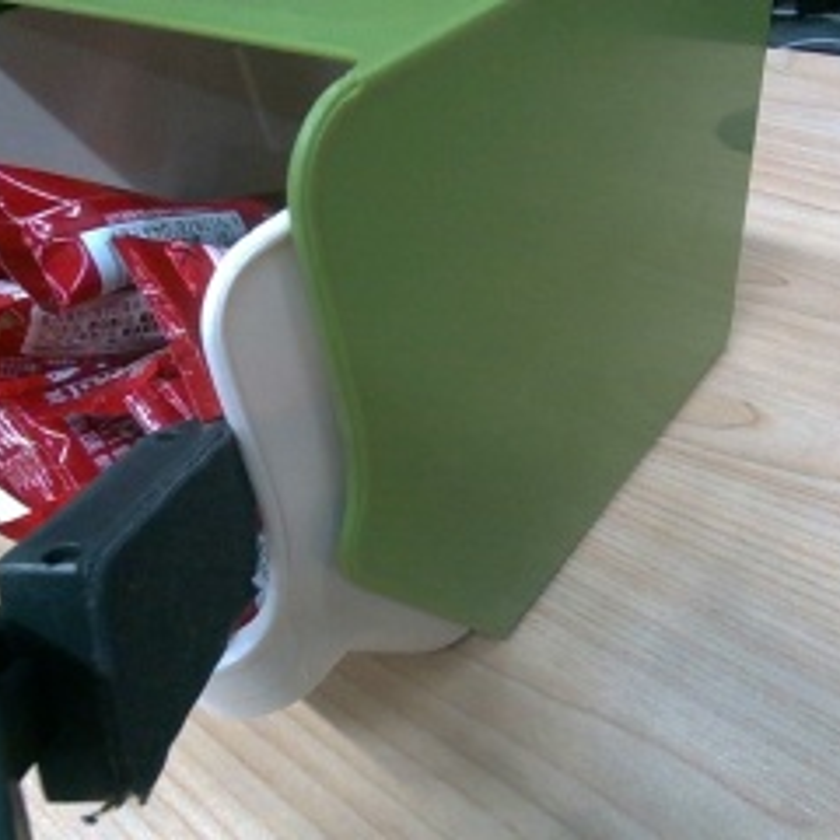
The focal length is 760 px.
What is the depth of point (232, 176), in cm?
21.0
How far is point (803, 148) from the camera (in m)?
0.315
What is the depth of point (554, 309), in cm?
13.4
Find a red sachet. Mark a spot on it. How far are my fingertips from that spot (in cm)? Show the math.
Where the fingertips would meet: at (538, 463), depth ≈ 11.2 cm
Red sachet: at (50, 218), depth ≈ 16.5 cm
Forward = object depth - fingertip depth = 16.5 - 11.2 = 5.3 cm
Right of the fingertips ≈ -10.2 cm
Down from the fingertips ≈ -5.0 cm
Distance = √(forward² + right² + down²) = √(5.3² + (-10.2)² + (-5.0)²) = 12.5 cm
